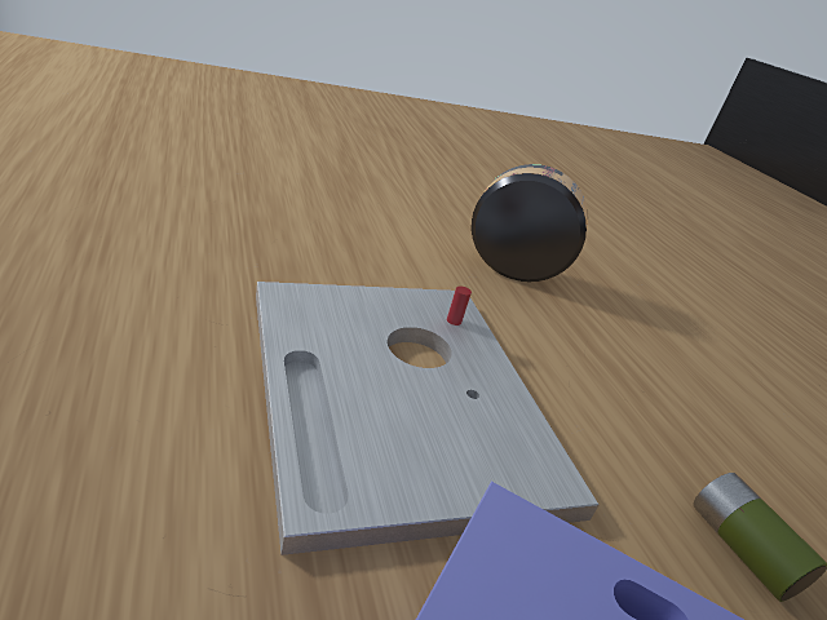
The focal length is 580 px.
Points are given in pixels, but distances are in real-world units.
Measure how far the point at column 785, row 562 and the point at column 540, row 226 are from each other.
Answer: 254 mm.
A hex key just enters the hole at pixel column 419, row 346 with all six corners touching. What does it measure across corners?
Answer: 38 mm.
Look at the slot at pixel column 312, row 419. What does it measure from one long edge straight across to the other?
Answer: 18 mm.
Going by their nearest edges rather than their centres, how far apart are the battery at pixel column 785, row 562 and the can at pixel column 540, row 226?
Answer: 192 mm.
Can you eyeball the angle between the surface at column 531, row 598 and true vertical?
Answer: 90°.
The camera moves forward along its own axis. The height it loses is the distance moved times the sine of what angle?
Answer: 32°.
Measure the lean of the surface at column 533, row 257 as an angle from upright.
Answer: 0°.
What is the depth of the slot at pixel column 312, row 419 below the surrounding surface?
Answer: 7 mm.
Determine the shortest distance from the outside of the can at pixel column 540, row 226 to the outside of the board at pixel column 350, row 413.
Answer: 59 mm.
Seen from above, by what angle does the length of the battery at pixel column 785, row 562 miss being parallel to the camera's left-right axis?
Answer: 67°.
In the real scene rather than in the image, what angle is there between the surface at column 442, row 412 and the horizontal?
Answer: 0°.
